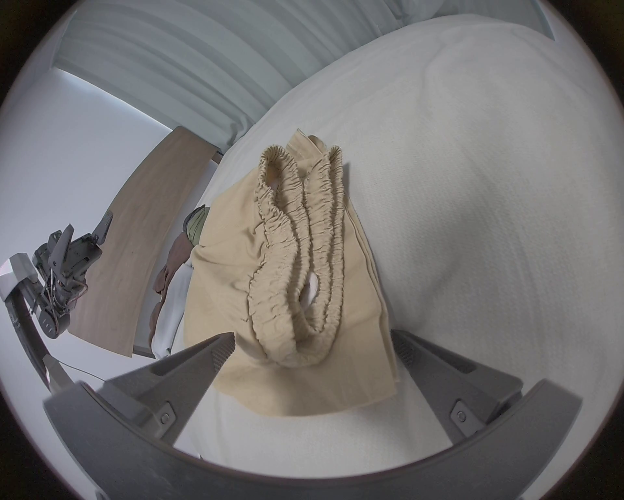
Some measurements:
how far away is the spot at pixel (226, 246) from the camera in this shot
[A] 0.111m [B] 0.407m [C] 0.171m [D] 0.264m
[C]
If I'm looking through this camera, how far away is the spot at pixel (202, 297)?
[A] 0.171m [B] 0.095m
[A]
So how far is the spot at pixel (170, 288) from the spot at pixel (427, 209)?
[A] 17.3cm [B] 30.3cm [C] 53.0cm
[C]
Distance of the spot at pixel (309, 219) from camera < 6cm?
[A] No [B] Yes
[A]
